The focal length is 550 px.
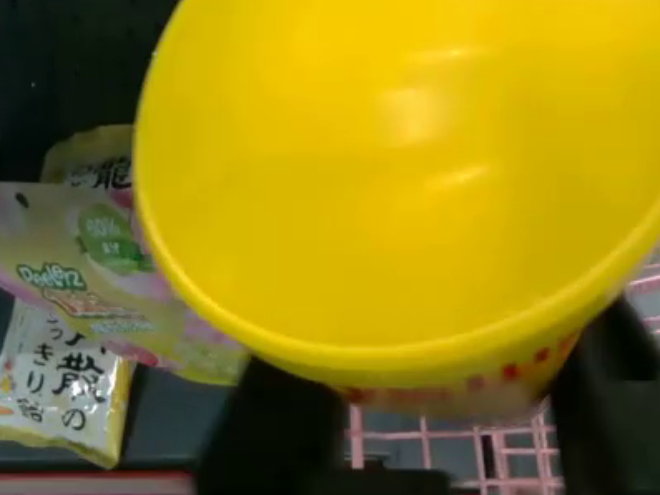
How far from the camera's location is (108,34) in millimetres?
396

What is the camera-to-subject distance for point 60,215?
0.816ft

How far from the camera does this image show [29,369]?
1.451 ft

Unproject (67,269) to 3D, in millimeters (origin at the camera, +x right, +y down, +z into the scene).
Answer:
(-121, 11, 271)

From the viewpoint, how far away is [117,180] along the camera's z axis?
48.0 centimetres

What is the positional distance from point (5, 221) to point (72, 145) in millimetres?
276

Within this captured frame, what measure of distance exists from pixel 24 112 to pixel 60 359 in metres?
0.220

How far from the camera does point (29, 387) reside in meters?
0.440

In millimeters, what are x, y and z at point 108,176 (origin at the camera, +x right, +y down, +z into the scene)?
(-185, -60, 486)

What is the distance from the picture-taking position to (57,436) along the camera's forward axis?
0.431 m

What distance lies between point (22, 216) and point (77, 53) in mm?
208

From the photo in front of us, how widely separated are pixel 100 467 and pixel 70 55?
30.5 cm

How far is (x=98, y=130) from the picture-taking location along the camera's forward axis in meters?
0.514

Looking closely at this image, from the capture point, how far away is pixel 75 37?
403 mm

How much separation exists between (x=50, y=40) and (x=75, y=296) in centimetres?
22.0

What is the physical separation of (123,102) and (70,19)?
0.315 feet

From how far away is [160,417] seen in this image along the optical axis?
0.417 m

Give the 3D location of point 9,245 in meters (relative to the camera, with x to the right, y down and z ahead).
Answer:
(-0.155, -0.001, 0.286)
